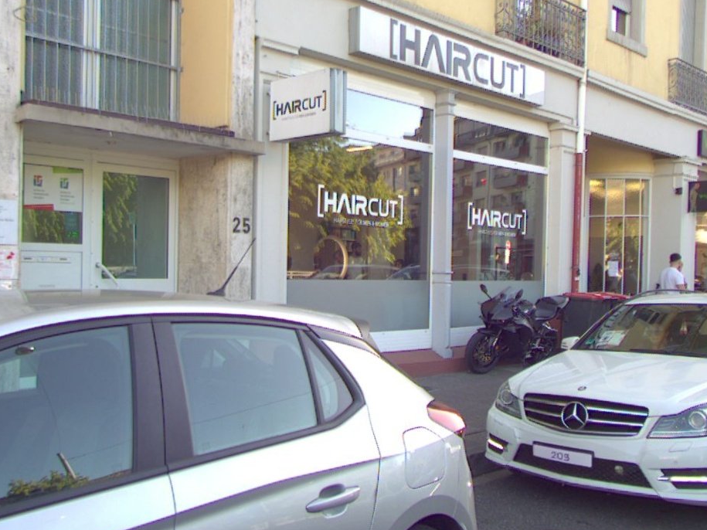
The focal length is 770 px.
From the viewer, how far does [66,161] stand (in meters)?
7.23

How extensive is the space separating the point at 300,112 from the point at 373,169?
8748mm

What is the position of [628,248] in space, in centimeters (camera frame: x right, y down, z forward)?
(608, -35, 1799)

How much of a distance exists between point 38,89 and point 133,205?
2.19 meters

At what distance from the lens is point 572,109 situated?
1258 centimetres

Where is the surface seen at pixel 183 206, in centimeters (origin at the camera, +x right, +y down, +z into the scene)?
(-185, -61, 814)

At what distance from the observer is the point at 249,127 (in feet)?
25.5

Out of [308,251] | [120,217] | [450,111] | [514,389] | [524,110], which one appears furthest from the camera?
[308,251]

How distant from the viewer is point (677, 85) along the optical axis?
607 inches

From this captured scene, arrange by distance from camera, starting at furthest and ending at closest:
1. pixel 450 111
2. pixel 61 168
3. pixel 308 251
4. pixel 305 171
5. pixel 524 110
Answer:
pixel 308 251
pixel 305 171
pixel 524 110
pixel 450 111
pixel 61 168

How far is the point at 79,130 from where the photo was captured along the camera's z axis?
262 inches

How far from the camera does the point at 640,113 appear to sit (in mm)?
14379

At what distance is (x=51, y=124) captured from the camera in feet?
21.1

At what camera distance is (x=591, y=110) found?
13.1m

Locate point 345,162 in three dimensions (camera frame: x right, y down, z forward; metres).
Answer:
(-0.22, -2.09, 16.32)

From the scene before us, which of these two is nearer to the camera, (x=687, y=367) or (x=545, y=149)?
(x=687, y=367)

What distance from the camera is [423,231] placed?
10467 mm

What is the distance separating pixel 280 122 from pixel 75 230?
2.31 metres

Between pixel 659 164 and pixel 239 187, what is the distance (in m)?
11.3

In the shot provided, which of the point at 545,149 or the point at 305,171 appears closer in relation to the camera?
the point at 545,149

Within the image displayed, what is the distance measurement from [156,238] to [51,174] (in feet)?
5.32

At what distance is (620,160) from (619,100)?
2.59m

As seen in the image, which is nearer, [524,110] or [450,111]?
[450,111]
